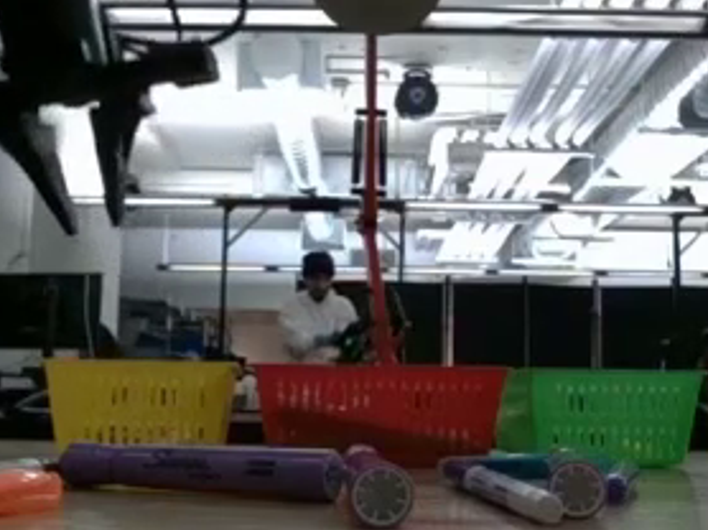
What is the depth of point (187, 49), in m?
0.46
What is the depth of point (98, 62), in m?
0.48
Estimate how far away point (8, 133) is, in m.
0.47
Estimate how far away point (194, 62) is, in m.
0.46
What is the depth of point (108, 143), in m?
0.48
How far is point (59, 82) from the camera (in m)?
0.48
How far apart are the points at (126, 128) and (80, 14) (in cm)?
6.8
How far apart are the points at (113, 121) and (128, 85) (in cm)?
2.7
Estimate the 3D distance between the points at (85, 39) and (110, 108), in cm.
4.2
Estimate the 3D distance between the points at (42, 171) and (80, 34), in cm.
8.1
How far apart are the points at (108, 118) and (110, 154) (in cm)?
2.1
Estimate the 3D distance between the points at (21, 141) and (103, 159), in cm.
4.5
